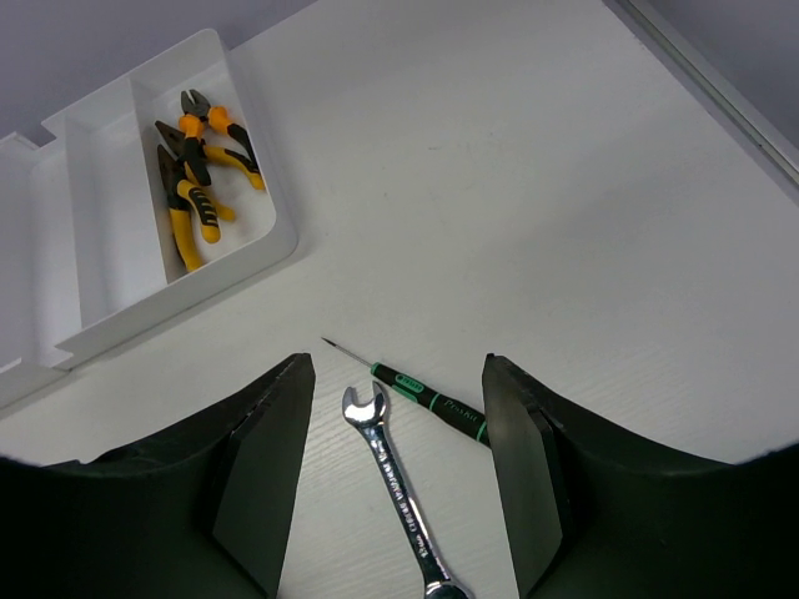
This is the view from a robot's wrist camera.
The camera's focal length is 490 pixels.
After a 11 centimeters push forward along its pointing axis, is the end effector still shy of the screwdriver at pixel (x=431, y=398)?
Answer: No
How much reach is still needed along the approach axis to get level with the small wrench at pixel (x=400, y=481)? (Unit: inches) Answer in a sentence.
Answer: Depth-wise, along the approach, the small wrench at pixel (x=400, y=481) lies in front of the fingers by 1.2 inches.
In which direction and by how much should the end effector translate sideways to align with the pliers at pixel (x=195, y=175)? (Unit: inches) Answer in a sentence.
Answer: Taken left-right from the claw, the pliers at pixel (x=195, y=175) is located 6.7 inches left.
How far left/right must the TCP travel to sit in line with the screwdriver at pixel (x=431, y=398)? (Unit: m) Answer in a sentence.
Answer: Lining my fingers up with the screwdriver at pixel (x=431, y=398) takes a sideways move of 0.022 meters right.
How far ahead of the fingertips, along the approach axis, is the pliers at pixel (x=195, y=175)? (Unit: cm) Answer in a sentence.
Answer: Along the gripper's pointing direction, the pliers at pixel (x=195, y=175) lies ahead of the fingertips by 26.4 centimeters.
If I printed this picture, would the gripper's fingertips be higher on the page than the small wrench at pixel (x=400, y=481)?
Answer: Yes.
